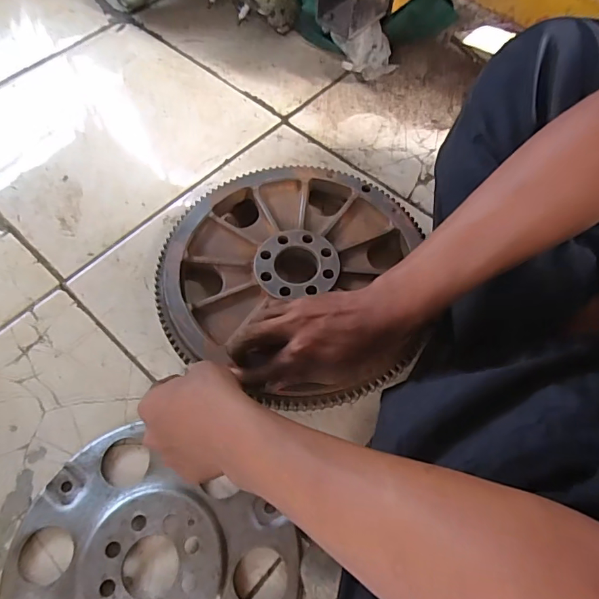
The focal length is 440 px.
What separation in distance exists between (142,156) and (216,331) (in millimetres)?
330

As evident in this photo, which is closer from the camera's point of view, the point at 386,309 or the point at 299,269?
the point at 386,309

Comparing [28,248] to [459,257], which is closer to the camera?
[459,257]

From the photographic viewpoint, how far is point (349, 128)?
2.296 ft

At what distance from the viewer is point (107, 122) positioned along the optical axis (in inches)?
27.19

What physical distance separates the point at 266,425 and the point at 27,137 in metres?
0.633

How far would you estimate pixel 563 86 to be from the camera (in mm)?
409

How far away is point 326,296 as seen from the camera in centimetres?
42.4

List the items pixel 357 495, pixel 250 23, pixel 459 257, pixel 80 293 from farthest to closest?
pixel 250 23 → pixel 80 293 → pixel 459 257 → pixel 357 495

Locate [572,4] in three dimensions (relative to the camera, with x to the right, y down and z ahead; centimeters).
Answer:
(36.3, -39.2, 59.1)

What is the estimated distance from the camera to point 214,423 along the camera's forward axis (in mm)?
288

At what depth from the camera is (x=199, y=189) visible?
2.076ft

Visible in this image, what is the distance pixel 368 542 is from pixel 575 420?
18.4cm

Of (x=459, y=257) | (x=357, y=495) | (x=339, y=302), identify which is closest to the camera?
(x=357, y=495)

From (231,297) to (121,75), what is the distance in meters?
0.483

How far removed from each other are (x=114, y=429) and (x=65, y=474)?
0.059m

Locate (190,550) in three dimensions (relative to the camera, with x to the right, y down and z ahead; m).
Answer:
(-0.100, 0.230, 0.407)

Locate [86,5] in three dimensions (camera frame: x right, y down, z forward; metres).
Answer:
(-0.398, -0.551, 0.832)

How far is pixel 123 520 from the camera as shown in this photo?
0.416 m

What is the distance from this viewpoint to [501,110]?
438mm

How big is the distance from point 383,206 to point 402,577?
431 millimetres

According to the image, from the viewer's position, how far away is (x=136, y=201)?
0.619 meters

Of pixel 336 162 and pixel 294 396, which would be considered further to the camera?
pixel 336 162
